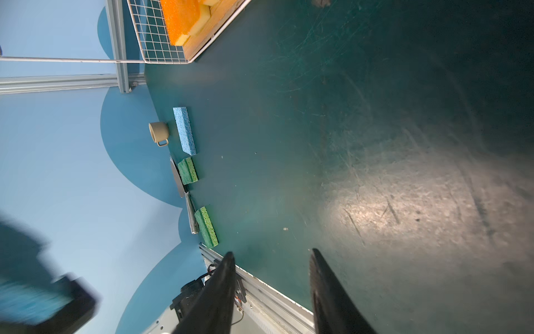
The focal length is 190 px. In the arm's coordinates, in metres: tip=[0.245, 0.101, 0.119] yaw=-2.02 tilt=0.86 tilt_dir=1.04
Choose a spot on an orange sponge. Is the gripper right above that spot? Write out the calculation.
Orange sponge: at (186, 15)
Spot straight below the gripper: (367, 184)
Error right in the image ~ -0.273 m
Error up in the image ~ 0.154 m
Image right, in the arm's axes = (cos(yaw), sin(yaw)) = (cos(-2.02), sin(-2.02)) = (-0.434, -0.901)
Image up, in the arm's axes = (-sin(yaw), cos(yaw)) = (0.901, -0.434)
Move = error right * image right + error up * image up = -0.273 * (-0.434, -0.901) + 0.154 * (0.901, -0.434) = (0.257, 0.179) m
New position = tip + move = (0.245, 0.101) + (0.257, 0.179) = (0.502, 0.280) m
Length of the move = sqrt(0.257**2 + 0.179**2) = 0.313 m
Lined up (within 0.02 m)? 0.313 >= 0.02, so no
